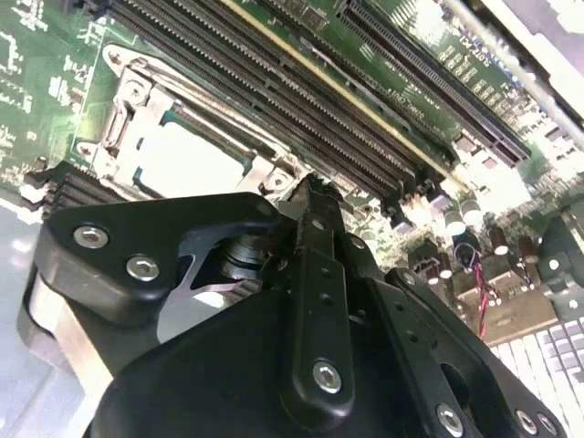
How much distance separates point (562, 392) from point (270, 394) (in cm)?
14.6

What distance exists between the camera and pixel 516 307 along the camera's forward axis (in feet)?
0.57

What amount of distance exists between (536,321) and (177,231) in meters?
0.17

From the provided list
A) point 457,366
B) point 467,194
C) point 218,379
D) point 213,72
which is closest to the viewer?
point 218,379

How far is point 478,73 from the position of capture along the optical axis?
12.6 cm

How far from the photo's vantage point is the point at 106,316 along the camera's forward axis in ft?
0.22

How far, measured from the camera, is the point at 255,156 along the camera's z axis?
0.517 feet

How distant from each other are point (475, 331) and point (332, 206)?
109 millimetres

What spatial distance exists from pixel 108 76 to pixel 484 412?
6.68 inches

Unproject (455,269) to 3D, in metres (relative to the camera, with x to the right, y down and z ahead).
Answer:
(0.088, 0.028, 0.191)

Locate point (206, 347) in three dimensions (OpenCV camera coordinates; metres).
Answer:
(-0.015, 0.023, 0.065)

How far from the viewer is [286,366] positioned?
0.209 ft

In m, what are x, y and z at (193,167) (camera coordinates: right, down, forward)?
(-0.043, -0.022, 0.163)

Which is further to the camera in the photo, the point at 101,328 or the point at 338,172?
the point at 338,172

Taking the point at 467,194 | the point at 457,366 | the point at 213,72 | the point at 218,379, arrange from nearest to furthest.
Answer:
1. the point at 218,379
2. the point at 457,366
3. the point at 213,72
4. the point at 467,194

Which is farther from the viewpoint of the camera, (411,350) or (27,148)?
(27,148)

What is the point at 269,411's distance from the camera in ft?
0.19

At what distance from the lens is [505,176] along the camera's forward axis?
15.2cm

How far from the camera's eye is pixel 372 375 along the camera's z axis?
75mm

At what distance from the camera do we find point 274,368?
0.220 ft

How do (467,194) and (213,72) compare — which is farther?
(467,194)

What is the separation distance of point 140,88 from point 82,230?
0.09 m

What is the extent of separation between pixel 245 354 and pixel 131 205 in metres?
0.04
